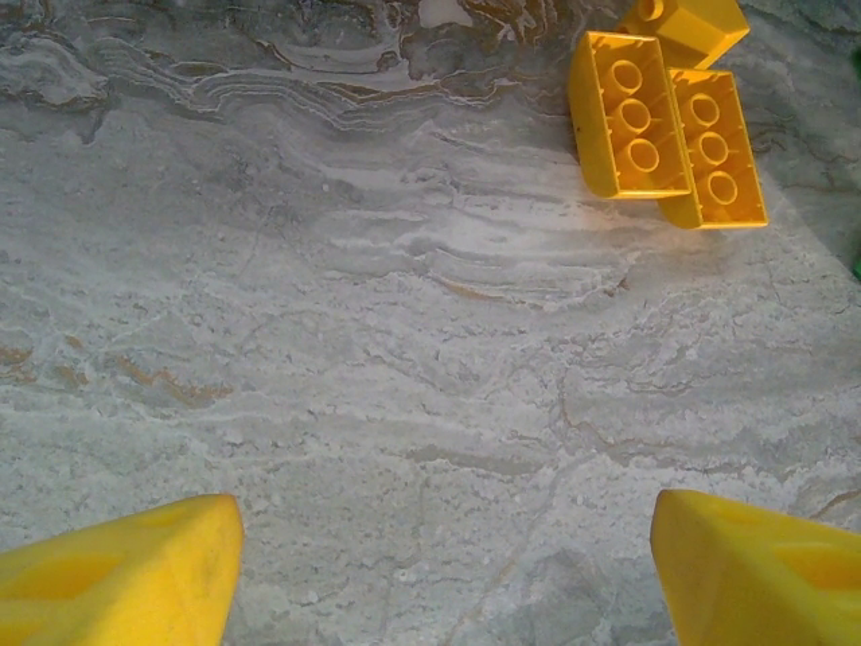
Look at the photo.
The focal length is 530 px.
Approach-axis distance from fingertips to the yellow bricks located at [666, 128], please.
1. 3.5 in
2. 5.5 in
2
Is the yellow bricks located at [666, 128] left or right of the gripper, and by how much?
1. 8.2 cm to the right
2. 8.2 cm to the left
1
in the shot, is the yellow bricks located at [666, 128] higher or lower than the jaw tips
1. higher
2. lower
1
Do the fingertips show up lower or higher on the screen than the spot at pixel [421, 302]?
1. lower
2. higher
1
